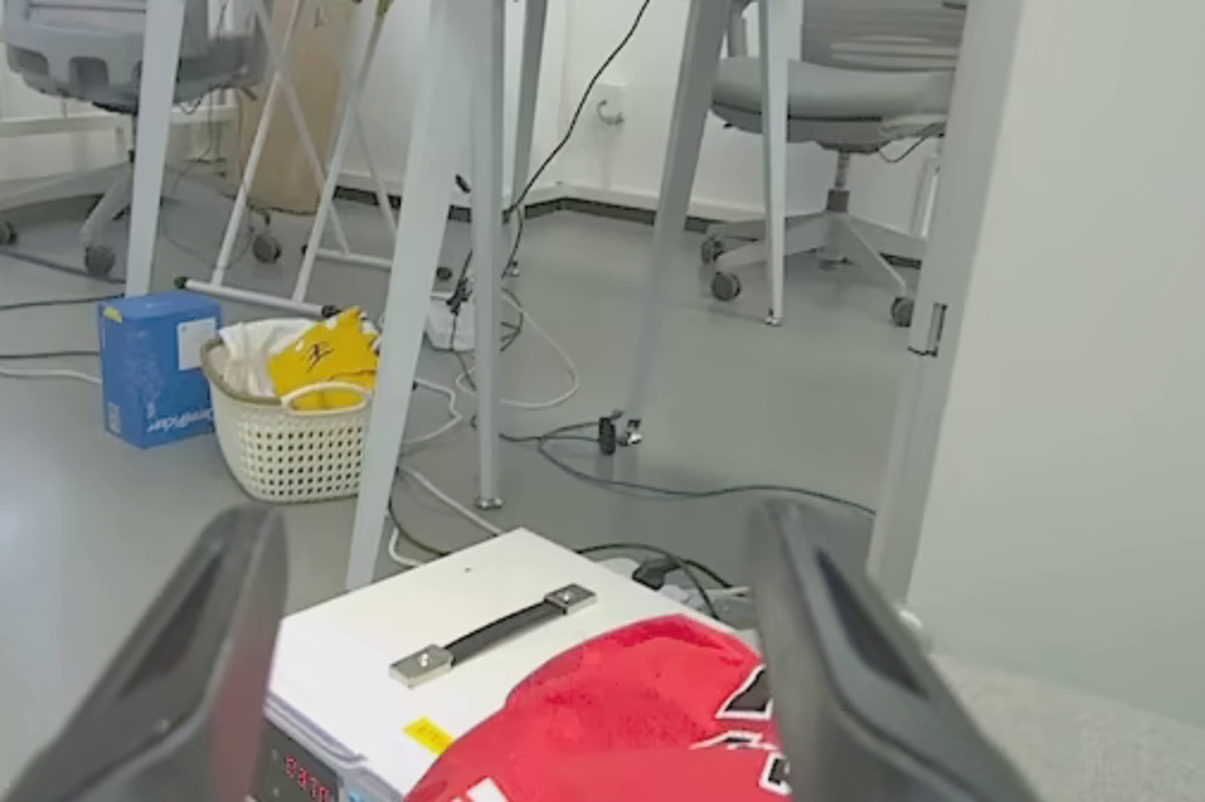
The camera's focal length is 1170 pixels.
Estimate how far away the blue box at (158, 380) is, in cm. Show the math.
Actual span: about 21.6 cm
Edge pixels: (158, 294), (158, 445)
Span in the image = 445 - 294 = 151 px
Depth = focal length * actual span / span in the image = 1170 * 21.6 / 151 = 167.4 cm
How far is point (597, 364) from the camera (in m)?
2.099
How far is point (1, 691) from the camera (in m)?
1.134
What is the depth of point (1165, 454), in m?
0.662
